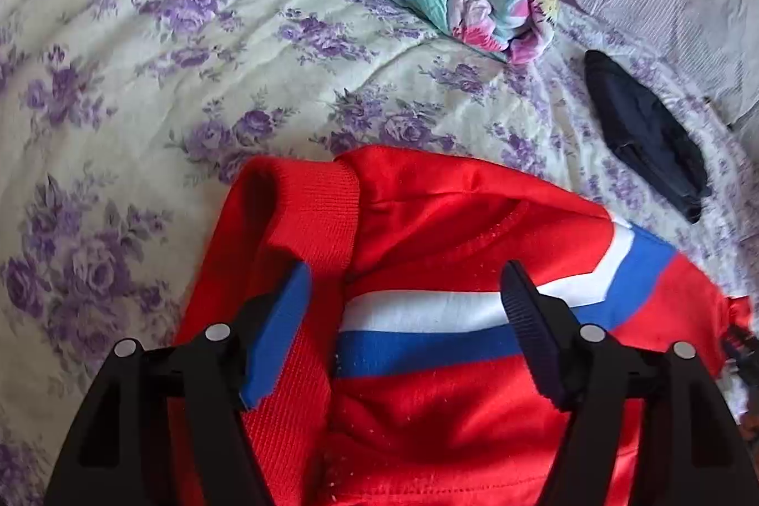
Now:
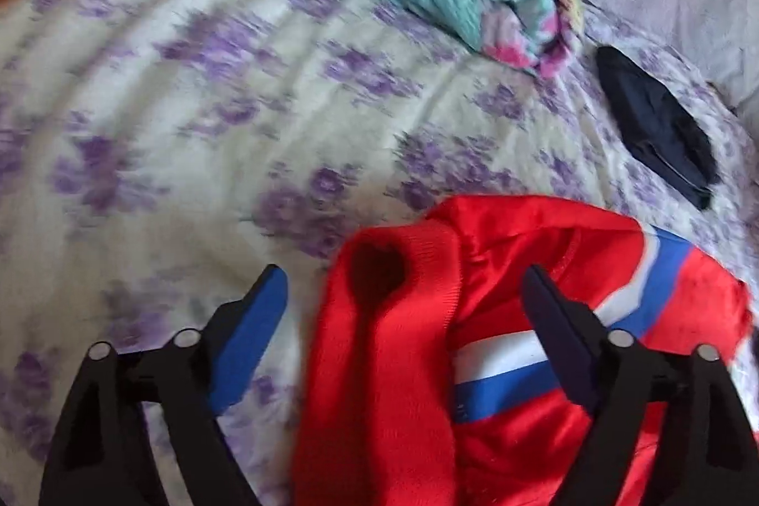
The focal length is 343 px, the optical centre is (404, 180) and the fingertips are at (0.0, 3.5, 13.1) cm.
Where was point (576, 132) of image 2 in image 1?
[545, 119]
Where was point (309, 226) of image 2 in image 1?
[229, 158]
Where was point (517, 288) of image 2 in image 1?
[432, 247]
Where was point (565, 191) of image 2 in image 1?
[518, 165]
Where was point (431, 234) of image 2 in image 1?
[324, 172]
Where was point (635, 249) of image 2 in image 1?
[602, 238]
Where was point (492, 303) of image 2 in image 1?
[401, 258]
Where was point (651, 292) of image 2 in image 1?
[620, 286]
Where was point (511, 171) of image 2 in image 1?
[456, 137]
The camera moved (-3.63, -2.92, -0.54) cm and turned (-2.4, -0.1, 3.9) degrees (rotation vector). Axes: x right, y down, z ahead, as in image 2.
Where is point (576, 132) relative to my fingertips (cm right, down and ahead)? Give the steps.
In image 1: (545, 119)
Lens distortion: large, but it mostly cancels out here
Without the rotation = (545, 119) rotated by (2.4, 0.1, -3.9) degrees = (542, 94)
Parallax in y = 94 − 132 = -38 px
Pixels from centre = 94 − 180 = -86 px
Depth = (focal length × move down − pixels from centre × move ahead) / parallax = (343 × (-2.92) − (-86) × (-0.54)) / (-38) = (-1001.56 − 46.44) / (-38) = -1048 / (-38) = 27.6 cm
Right of the camera ≈ 15.3 cm
Down from the camera ≈ -4.3 cm
Offset = (right, down, depth) − fingertips = (15.3, -4.3, 27.6) − (0.0, 3.5, 13.1) = (15.3, -7.8, 14.5) cm
If I closed now, would that point be between the fingertips? no
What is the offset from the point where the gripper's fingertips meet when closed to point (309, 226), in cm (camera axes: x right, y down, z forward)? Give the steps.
In image 1: (229, 158)
Lens distortion: too large to triangulate
Depth by eye ≈ 13.7 cm
Right of the camera = (x − centre x) × depth / focal length = (309 − 404) × 13.7 / 343 = -3.8 cm
Down from the camera = (y − centre y) × depth / focal length = (226 − 180) × 13.7 / 343 = 1.8 cm
Offset = (right, down, depth) − fingertips = (-3.8, 1.8, 13.7) − (0.0, 3.5, 13.1) = (-3.8, -1.7, 0.6) cm
If I closed now, would that point be between the fingertips? maybe
